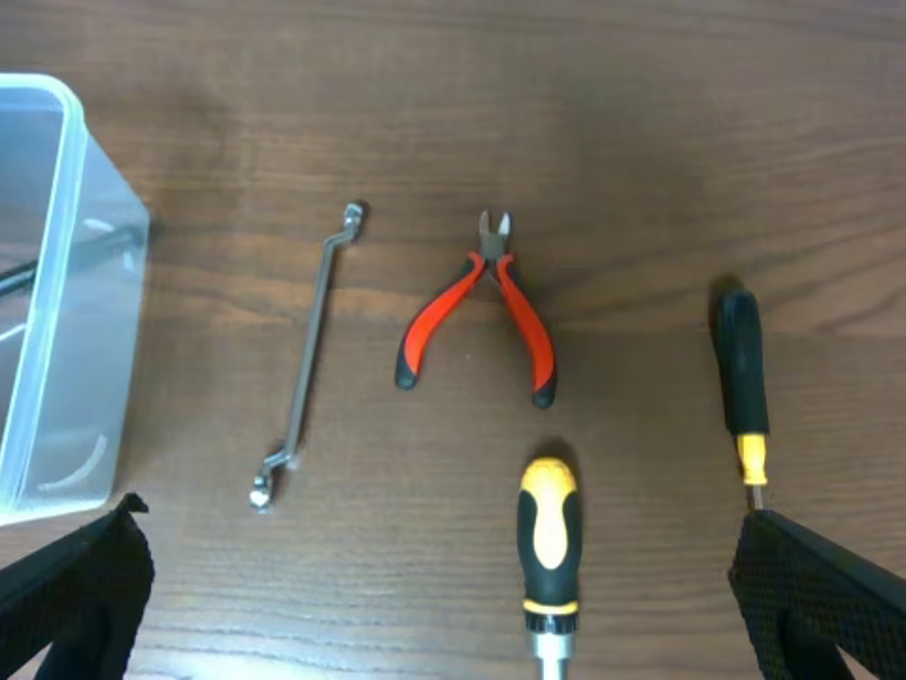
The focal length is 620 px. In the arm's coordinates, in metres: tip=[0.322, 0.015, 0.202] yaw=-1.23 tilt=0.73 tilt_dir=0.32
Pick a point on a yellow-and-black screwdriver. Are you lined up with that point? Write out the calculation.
Yellow-and-black screwdriver: at (548, 501)
Going straight down, the gripper lands at: (431, 538)
Gap right in the picture ≈ 0.052 m
Gap up in the picture ≈ 0.017 m
Picture right, in the arm's axes = (cos(yaw), sin(yaw)) = (cos(-1.23), sin(-1.23)) = (0.334, -0.942)
Picture up, in the arm's axes = (-sin(yaw), cos(yaw)) = (0.942, 0.334)
Move = gap right * picture right + gap up * picture up = 0.052 * (0.334, -0.942) + 0.017 * (0.942, 0.334) = (0.033, -0.043) m
Goal = tip + move = (0.322, 0.015) + (0.033, -0.043) = (0.355, -0.028) m
Distance to move = sqrt(0.033^2 + (-0.043)^2) = 0.054 m
Lined up (within 0.02 m)? 0.054 >= 0.02, so no
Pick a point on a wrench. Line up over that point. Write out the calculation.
Wrench: at (280, 459)
Going straight down, the gripper lands at: (431, 538)
Gap right in the picture ≈ -0.075 m
Gap up in the picture ≈ 0.036 m
Picture right, in the arm's axes = (cos(yaw), sin(yaw)) = (cos(-1.23), sin(-1.23)) = (0.334, -0.942)
Picture up, in the arm's axes = (-sin(yaw), cos(yaw)) = (0.942, 0.334)
Move = gap right * picture right + gap up * picture up = -0.075 * (0.334, -0.942) + 0.036 * (0.942, 0.334) = (0.009, 0.083) m
Goal = tip + move = (0.322, 0.015) + (0.009, 0.083) = (0.331, 0.098) m
Distance to move = sqrt(0.009^2 + 0.083^2) = 0.083 m
Lined up already (within 0.02 m)? 0.083 >= 0.02, so no
